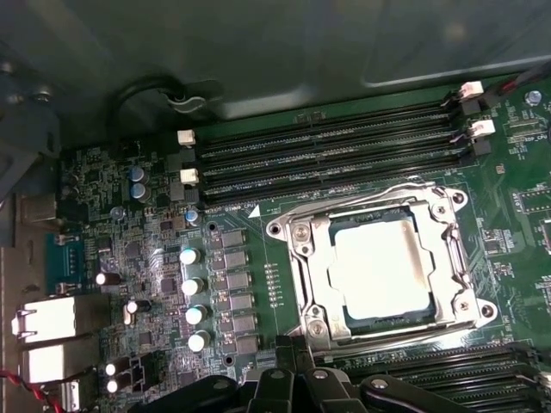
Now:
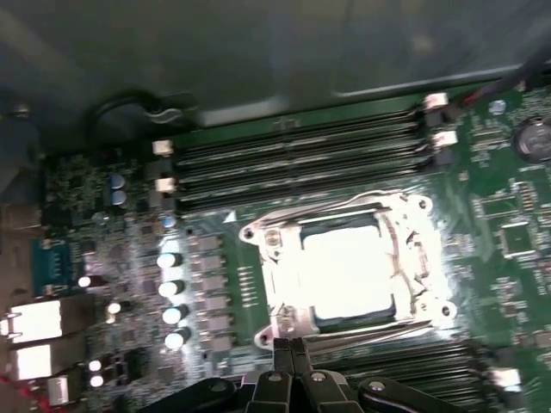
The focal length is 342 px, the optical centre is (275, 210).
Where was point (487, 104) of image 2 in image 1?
[524, 95]
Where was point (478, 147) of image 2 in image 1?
[515, 139]
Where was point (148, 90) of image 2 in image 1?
[174, 75]
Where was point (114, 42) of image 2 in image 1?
[146, 15]
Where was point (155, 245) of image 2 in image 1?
[175, 241]
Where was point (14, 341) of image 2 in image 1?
[26, 340]
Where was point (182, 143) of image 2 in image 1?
[204, 135]
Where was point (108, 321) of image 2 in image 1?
[125, 322]
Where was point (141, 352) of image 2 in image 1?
[159, 355]
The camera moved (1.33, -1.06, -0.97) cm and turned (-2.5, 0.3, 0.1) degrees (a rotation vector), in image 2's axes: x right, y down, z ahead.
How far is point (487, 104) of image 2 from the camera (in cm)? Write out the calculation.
In image 1: (524, 95)
Lens distortion: small
With the camera's turn undone = (524, 95) rotated by (2.5, -0.3, -0.1) degrees = (525, 78)
Parallax in x = 525 − 487 = 38 px
Pixels from centre = 525 − 275 = 250 px
Depth = (focal length × move right − pixels from centre × move ahead) / parallax = (342 × 1.33 − 250 × (-0.97)) / 38 = (454.86 − (-242.5)) / 38 = 697.36 / 38 = 18.4 cm
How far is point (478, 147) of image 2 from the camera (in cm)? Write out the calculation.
In image 1: (515, 139)
Lens distortion: small
With the camera's turn undone = (515, 139) rotated by (2.5, -0.3, -0.1) degrees = (515, 123)
Parallax in x = 515 − 478 = 37 px
Pixels from centre = 515 − 275 = 240 px
Depth = (focal length × move right − pixels from centre × move ahead) / parallax = (342 × 1.33 − 240 × (-0.97)) / 37 = (454.86 − (-232.8)) / 37 = 687.66 / 37 = 18.6 cm
